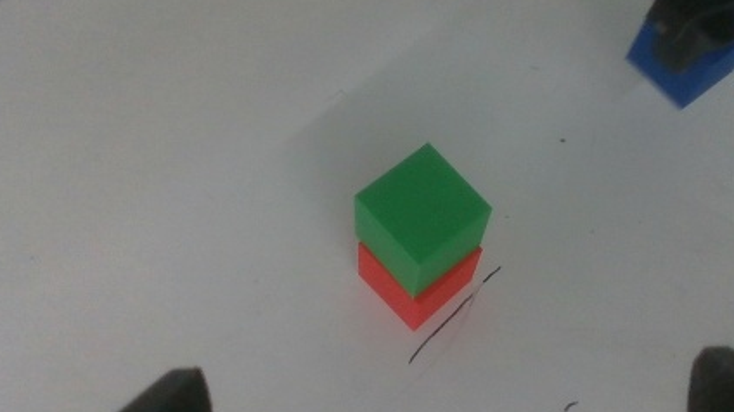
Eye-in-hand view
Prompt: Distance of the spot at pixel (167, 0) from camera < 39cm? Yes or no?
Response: No

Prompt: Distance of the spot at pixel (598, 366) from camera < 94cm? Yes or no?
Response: Yes

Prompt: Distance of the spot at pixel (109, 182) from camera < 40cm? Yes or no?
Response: No

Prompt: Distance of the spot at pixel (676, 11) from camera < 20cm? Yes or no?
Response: No

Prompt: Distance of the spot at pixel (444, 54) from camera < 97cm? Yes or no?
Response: Yes

